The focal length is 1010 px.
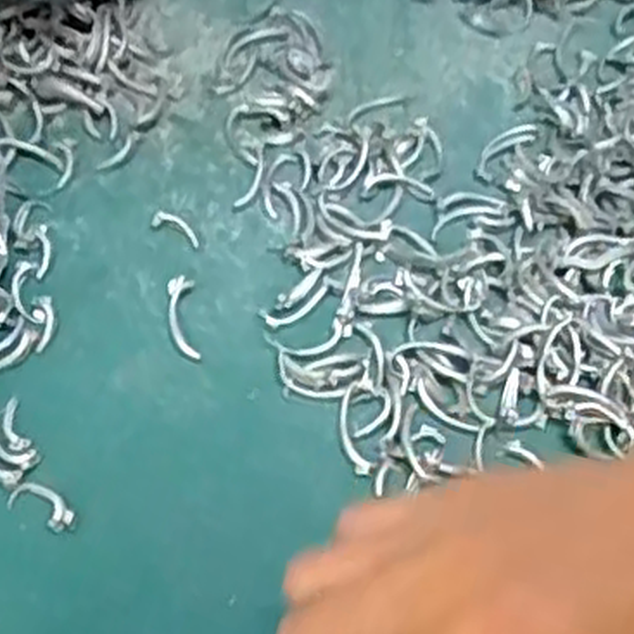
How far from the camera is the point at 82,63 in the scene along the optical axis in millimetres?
407

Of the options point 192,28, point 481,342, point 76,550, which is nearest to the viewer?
point 76,550

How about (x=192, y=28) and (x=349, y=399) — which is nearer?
(x=349, y=399)

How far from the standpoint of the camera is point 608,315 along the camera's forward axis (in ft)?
1.147

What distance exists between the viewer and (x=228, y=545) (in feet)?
1.005

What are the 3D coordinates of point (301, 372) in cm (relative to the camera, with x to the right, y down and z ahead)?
(-0.5, 1.9, 33.6)

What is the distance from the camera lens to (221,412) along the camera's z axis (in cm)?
33.3

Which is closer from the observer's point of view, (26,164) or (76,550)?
(76,550)

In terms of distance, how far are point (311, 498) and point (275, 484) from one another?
0.041 ft

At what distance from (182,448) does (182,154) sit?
0.406 ft

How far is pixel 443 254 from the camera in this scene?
362mm

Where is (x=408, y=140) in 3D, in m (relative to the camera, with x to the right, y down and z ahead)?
(0.035, -0.066, 0.389)

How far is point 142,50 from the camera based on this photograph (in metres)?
0.417

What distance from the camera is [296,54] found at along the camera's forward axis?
1.365 feet

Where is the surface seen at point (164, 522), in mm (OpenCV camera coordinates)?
(-46, 64, 310)

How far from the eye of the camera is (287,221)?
372 mm

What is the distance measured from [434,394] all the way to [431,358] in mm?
13

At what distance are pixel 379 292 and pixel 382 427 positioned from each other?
0.168ft

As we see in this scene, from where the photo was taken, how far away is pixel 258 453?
0.325m

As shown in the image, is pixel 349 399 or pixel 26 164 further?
pixel 26 164

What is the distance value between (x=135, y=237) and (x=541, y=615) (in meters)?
0.215

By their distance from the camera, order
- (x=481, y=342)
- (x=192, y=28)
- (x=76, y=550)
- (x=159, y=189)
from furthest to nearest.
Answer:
(x=192, y=28)
(x=159, y=189)
(x=481, y=342)
(x=76, y=550)

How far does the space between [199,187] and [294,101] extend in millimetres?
51
